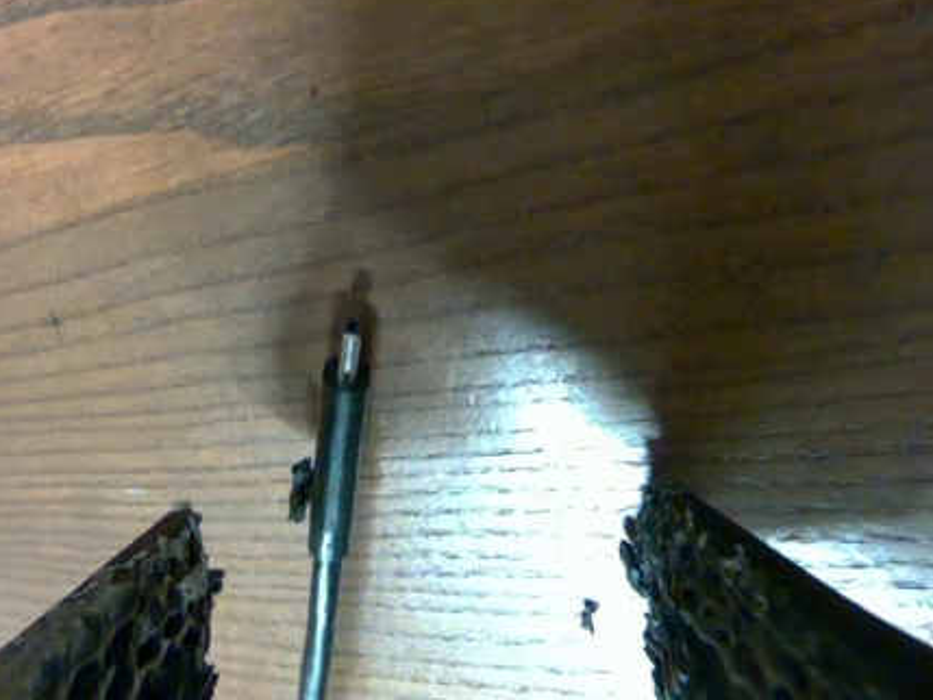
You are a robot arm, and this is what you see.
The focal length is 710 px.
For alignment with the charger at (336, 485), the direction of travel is left.
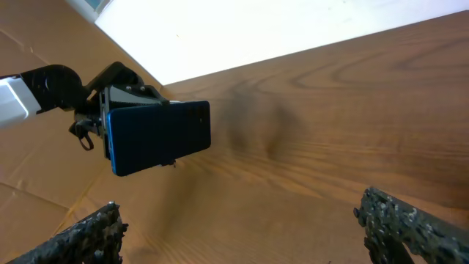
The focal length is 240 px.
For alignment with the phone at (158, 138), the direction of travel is left.
